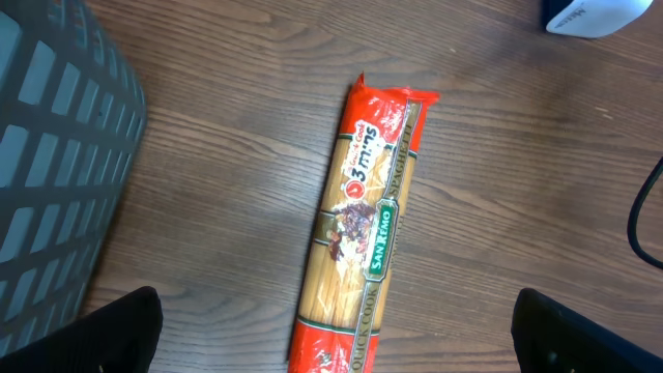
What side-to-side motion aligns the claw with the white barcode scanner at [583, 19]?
28cm right.
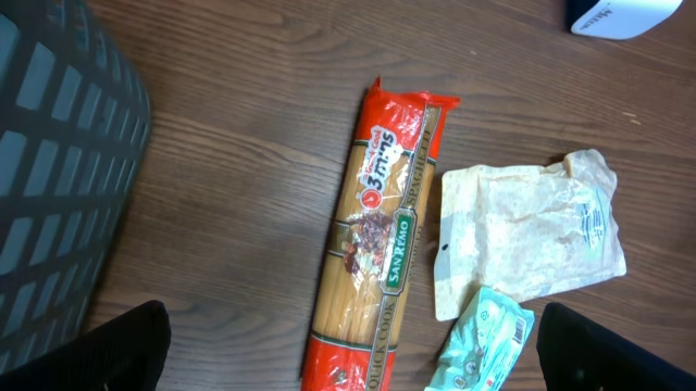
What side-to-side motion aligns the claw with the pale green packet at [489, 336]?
14cm right.
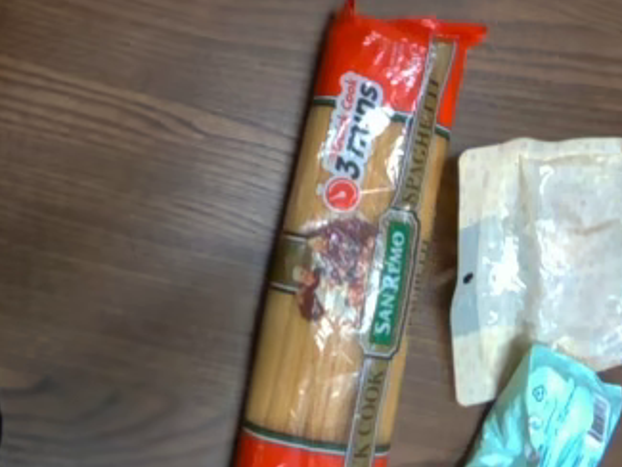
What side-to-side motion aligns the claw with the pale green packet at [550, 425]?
13cm right.
